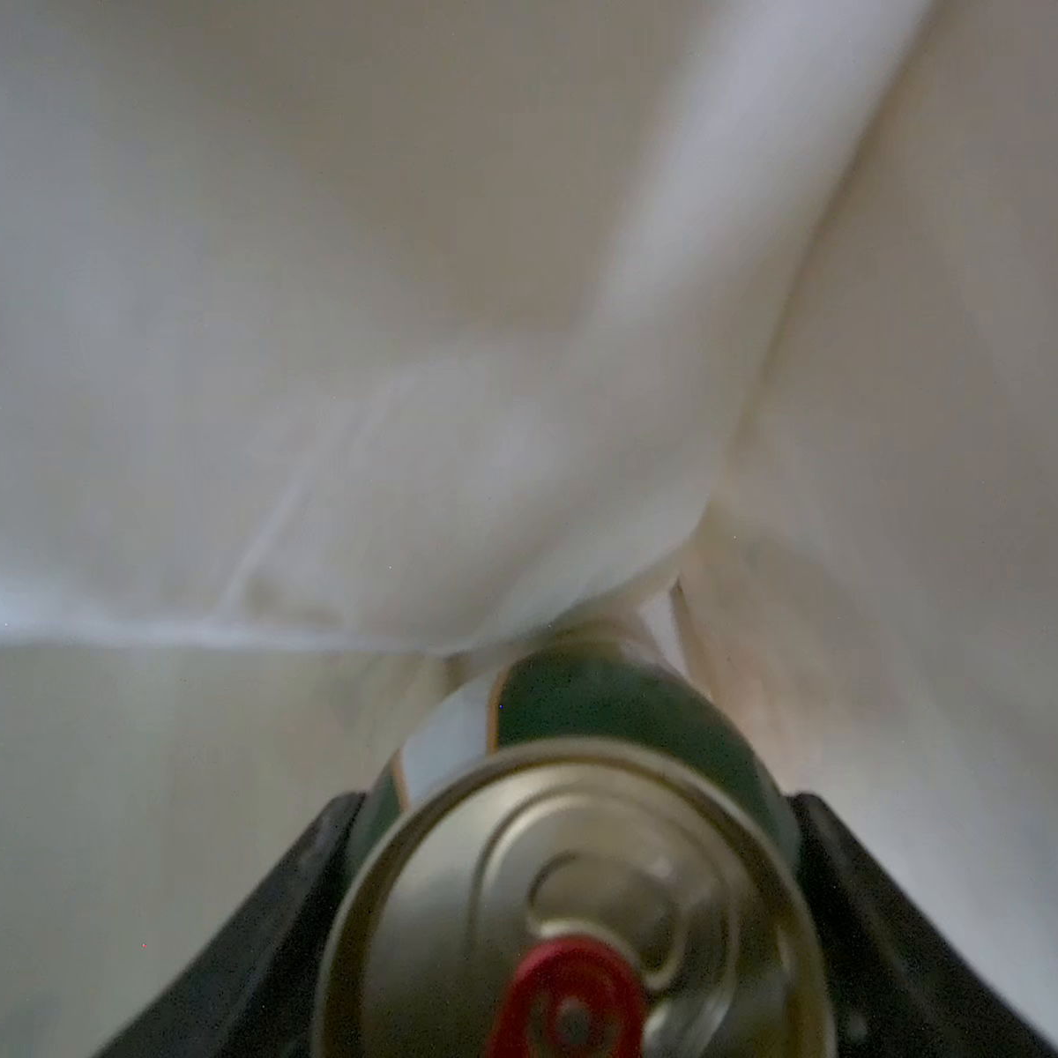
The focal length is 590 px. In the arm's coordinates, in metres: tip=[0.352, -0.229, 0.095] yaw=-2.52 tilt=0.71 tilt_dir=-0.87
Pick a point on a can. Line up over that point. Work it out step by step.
Can: pixel (571, 909)
Where the gripper would land: (578, 838)
Error right in the image ≈ 0.002 m
Error up in the image ≈ 0.001 m
Image right, in the arm's axes = (cos(yaw), sin(yaw)) = (cos(-2.52), sin(-2.52)) = (-0.813, -0.582)
Image up, in the arm's axes = (-sin(yaw), cos(yaw)) = (0.582, -0.813)
Move = error right * image right + error up * image up = 0.002 * (-0.813, -0.582) + 0.001 * (0.582, -0.813) = (-0.001, -0.002) m
New position = tip + move = (0.352, -0.229) + (-0.001, -0.002) = (0.351, -0.231) m
Length of the move = sqrt((-0.001)^2 + (-0.002)^2) = 0.002 m
Lined up before the move (within 0.02 m)? 0.002 < 0.02, so yes
